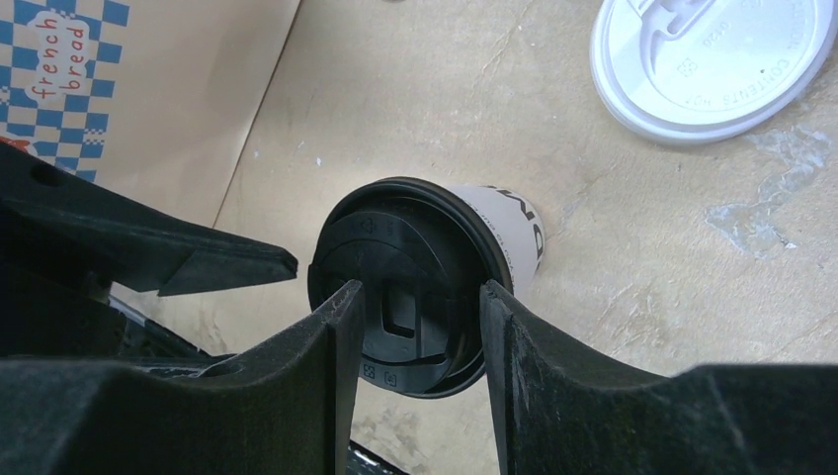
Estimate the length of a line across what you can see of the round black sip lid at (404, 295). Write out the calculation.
Physical span ≈ 8.0 cm
Edge pixels: (375, 384), (440, 187)
Span in the image = √((440 - 375)² + (384 - 187)²) = 207 px
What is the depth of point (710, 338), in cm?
21.6
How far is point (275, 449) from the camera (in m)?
0.063
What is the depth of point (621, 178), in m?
0.223
